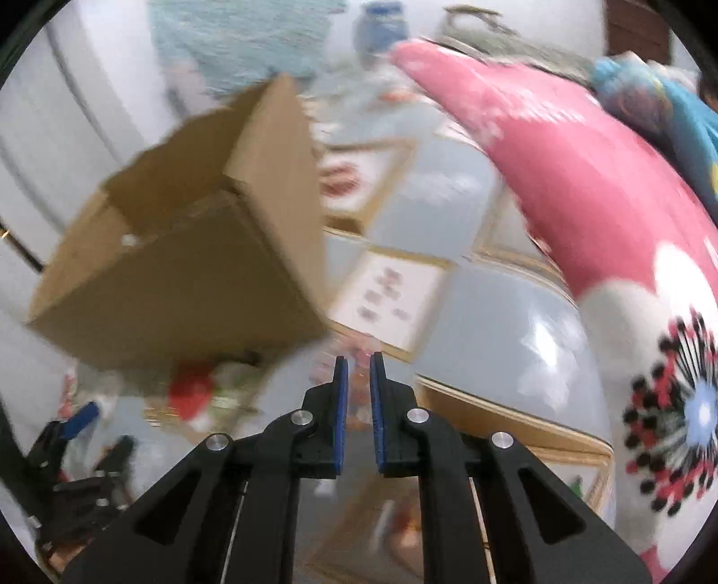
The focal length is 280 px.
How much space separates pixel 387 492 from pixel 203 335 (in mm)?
139

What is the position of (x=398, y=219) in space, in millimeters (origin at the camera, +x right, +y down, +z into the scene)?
(33, -60, 206)

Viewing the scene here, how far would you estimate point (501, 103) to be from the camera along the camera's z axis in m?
0.24

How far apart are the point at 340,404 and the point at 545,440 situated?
10.9 centimetres

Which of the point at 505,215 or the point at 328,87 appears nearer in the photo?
the point at 505,215

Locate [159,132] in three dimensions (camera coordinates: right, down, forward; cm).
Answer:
(-129.0, -108.2, 122.2)

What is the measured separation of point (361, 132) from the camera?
298mm

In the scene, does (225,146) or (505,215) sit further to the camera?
(225,146)

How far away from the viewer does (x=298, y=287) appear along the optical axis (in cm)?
12.2

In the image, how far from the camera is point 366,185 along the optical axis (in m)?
0.24

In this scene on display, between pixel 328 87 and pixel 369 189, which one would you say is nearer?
pixel 369 189

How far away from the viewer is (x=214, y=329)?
5.70 inches

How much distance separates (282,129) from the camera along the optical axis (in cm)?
14.0

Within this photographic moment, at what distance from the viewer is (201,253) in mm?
91

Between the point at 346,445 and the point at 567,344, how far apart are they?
0.14m

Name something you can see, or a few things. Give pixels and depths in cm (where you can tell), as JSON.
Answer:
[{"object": "flowered cushion", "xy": [681, 418]}, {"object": "pink bolster", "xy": [561, 179], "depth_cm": 16.5}]

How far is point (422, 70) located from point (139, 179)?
20.13 inches

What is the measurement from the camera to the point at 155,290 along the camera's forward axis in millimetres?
103
